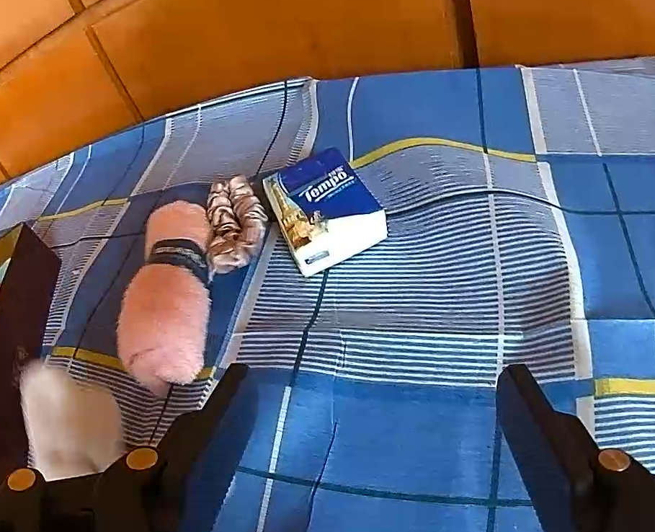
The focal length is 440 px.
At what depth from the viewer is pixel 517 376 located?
0.10 meters

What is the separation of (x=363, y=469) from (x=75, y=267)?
11.40 inches

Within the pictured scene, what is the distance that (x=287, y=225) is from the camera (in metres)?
0.24

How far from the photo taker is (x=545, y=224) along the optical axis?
20.1 centimetres

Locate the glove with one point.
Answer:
(63, 418)

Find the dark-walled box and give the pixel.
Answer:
(5, 360)

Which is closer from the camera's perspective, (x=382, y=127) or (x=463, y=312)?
(x=463, y=312)

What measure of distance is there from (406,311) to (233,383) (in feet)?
0.42

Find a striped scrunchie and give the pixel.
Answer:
(235, 223)

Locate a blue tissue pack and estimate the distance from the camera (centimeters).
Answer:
(326,209), 23.4 centimeters

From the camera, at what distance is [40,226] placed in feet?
1.37

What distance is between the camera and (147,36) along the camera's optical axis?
1.287 feet

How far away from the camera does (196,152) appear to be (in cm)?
37.6

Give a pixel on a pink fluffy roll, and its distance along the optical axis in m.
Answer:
(167, 317), 0.205 m

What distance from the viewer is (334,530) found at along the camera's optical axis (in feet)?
0.51

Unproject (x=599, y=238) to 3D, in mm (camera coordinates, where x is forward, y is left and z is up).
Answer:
(201, -141, 14)

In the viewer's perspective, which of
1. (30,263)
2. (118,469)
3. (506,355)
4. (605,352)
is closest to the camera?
(118,469)

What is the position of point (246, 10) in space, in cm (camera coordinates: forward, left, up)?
(35.7, 8.1, 23.3)

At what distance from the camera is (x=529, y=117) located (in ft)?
0.87

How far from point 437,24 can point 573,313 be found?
282mm

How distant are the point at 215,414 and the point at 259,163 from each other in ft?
0.89

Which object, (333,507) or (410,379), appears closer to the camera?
(333,507)
